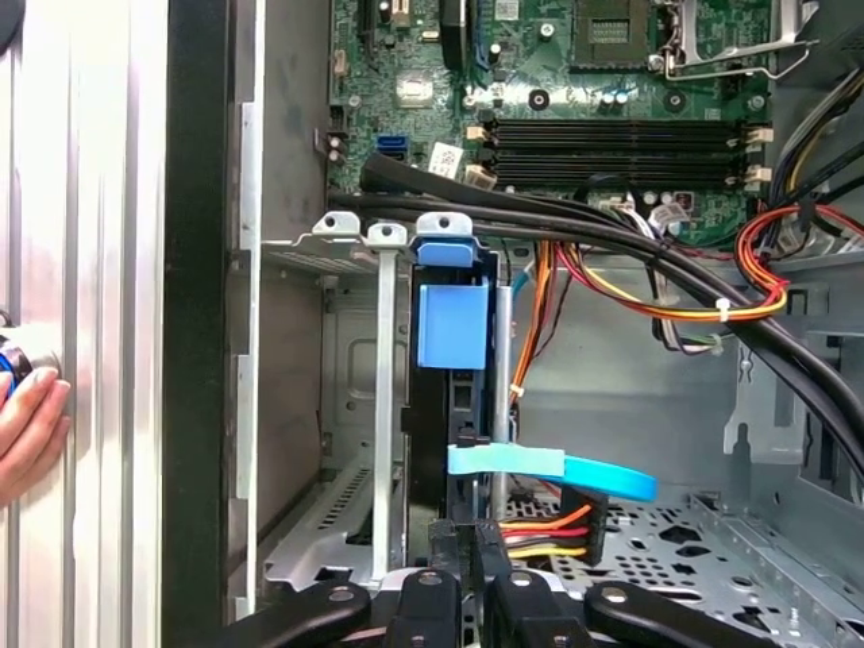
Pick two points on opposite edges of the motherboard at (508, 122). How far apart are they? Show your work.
Actual size ≈ 24.3 cm
Edge pixels: (331, 122), (770, 122)
Size in the image = 770 − 331 = 439 px
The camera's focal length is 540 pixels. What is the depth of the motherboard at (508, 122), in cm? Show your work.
Depth = focal length × actual size ÷ size in the image = 540 × 24.3 ÷ 439 = 29.9 cm
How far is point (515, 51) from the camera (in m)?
0.303
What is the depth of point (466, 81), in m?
0.305
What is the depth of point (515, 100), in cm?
30.3
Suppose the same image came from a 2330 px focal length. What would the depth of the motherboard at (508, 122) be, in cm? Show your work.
Depth = focal length × actual size ÷ size in the image = 2330 × 24.3 ÷ 439 = 129.0 cm
